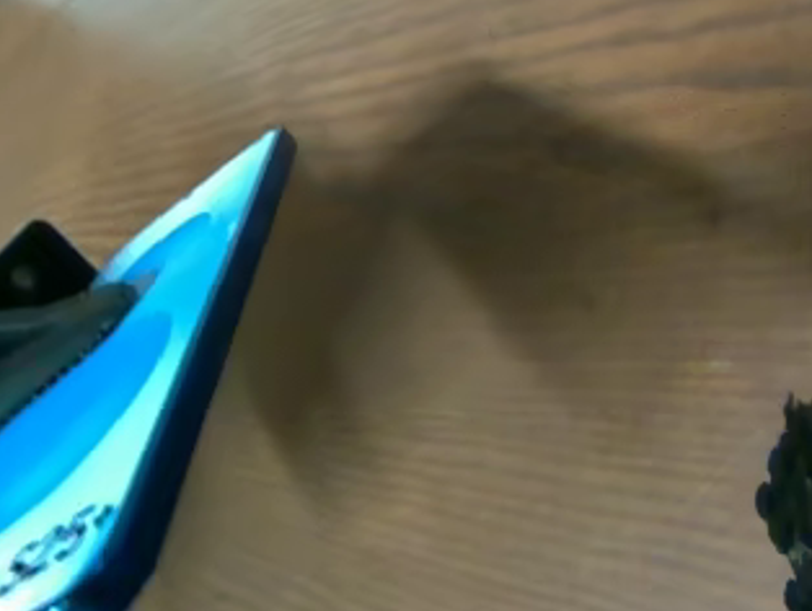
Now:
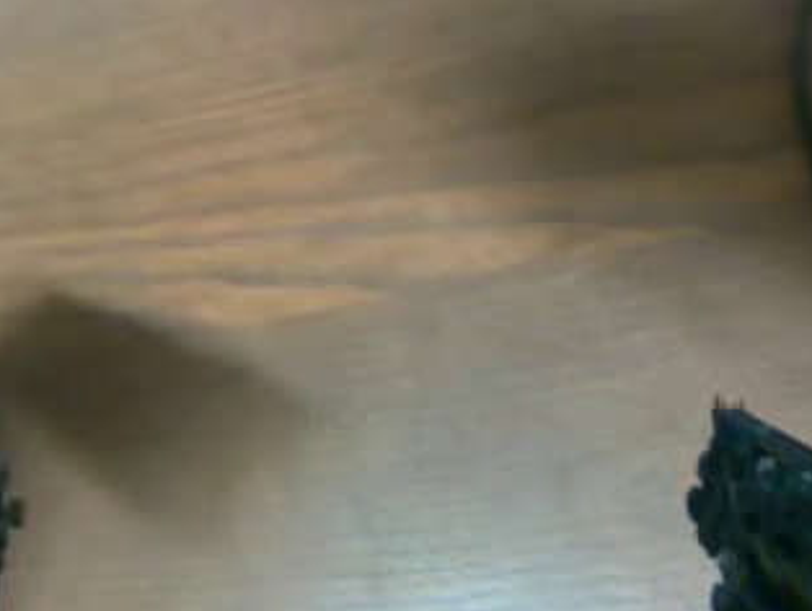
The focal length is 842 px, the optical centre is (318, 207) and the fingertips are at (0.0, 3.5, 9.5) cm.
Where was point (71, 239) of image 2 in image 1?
[501, 44]
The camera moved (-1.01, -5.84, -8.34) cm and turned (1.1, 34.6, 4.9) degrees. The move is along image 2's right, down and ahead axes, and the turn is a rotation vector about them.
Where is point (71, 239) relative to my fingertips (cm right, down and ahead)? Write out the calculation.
Match in image 1: (501, 44)
Lens distortion: small
Without the rotation = (501, 44) rotated by (-1.1, -34.6, -4.9) degrees = (-43, 59)
Parallax in y = 59 - 239 = -180 px
Pixels from centre = 59 - 207 = -148 px
Depth = (focal length * move down - pixels from centre * move ahead) / parallax = (842 * (-5.84) - (-148) * (-8.34)) / (-180) = (-4917.28 - 1234.32) / (-180) = -6151.6 / (-180) = 34.2 cm
Right of the camera = (x - centre x) * depth / focal length = (71 - 318) * 34.2 / 842 = -10.0 cm
Down from the camera = (y - centre y) * depth / focal length = (239 - 207) * 34.2 / 842 = 1.3 cm
Offset = (right, down, depth) - fingertips = (-10.0, 1.3, 34.2) - (0.0, 3.5, 9.5) = (-10.0, -2.2, 24.7) cm
Would closing now pinch that exact spot? no
